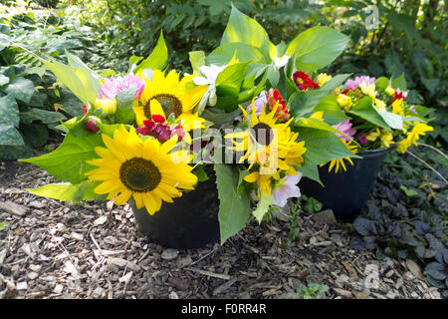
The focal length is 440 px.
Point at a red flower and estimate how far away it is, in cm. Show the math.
Location: (160, 130)
Endpoints: (137, 128), (184, 134)
Apparent size = √((184 - 137)² + (134 - 128)²) = 47 px
True size ≈ 6.3 cm
Distance = focal length × true size / apparent size = 440 × 6.3 / 47 = 59.0 cm
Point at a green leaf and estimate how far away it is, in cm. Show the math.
Location: (71, 157)
Endpoints: (47, 170), (101, 138)
Apparent size = √((101 - 47)² + (170 - 138)²) = 63 px
True size ≈ 8.6 cm
Distance = focal length × true size / apparent size = 440 × 8.6 / 63 = 60.1 cm
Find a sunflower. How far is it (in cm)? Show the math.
Location: (140, 169)
Endpoints: (87, 160), (195, 182)
Apparent size = √((195 - 87)² + (182 - 160)²) = 110 px
True size ≈ 14.7 cm
Distance = focal length × true size / apparent size = 440 × 14.7 / 110 = 58.8 cm
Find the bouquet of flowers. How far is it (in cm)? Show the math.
Location: (199, 125)
Endpoints: (26, 160), (345, 77)
Apparent size = √((345 - 26)² + (160 - 77)²) = 330 px
True size ≈ 48.2 cm
Distance = focal length × true size / apparent size = 440 × 48.2 / 330 = 64.3 cm
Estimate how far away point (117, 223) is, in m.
0.868
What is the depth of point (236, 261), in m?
0.810
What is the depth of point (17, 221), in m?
0.839
